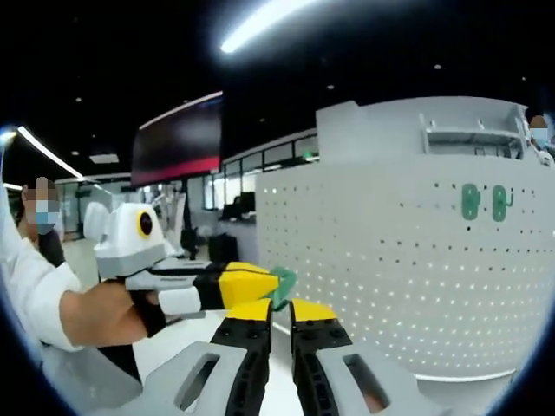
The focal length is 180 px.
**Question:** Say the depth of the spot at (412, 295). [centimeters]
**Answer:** 19.1 cm

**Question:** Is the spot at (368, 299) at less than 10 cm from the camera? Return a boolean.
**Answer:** false

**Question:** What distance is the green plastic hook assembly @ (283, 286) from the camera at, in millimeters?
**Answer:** 142 mm

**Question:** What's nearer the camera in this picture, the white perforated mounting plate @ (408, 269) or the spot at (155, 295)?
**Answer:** the spot at (155, 295)

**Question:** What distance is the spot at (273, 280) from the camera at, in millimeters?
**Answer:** 137 mm

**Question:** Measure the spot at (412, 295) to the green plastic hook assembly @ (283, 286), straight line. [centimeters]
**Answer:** 19.7 cm

